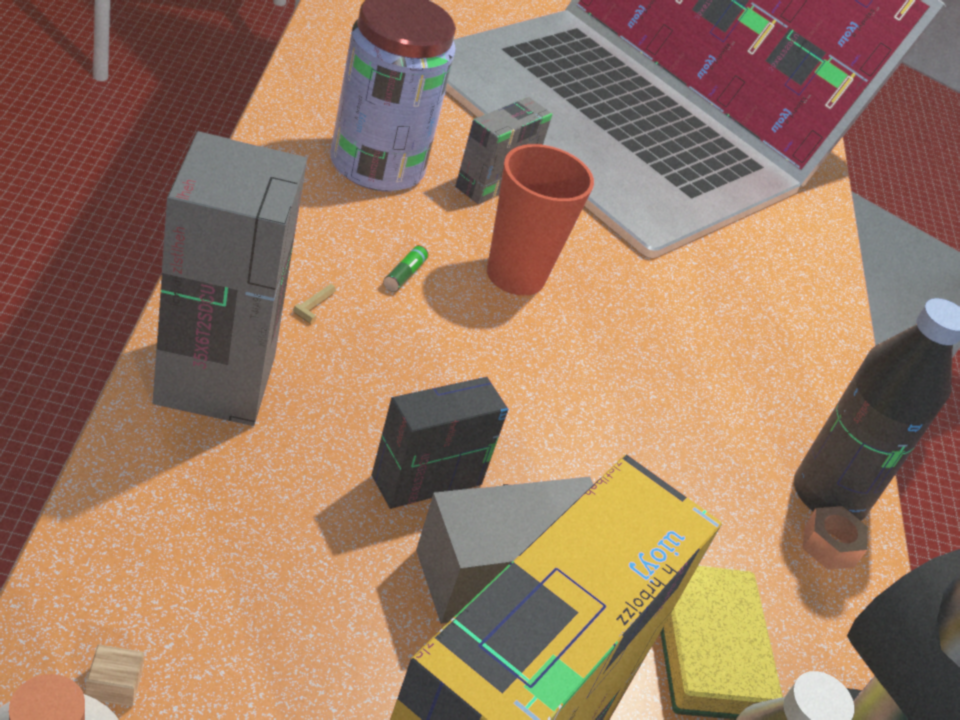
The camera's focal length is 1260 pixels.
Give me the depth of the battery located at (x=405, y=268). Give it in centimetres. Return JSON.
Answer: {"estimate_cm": 98.7}
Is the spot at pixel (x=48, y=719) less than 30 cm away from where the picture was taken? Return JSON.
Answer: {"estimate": false}
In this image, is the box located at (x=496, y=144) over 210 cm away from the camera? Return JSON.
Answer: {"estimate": false}
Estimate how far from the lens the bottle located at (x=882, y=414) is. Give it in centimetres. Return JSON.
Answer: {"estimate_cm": 84.4}
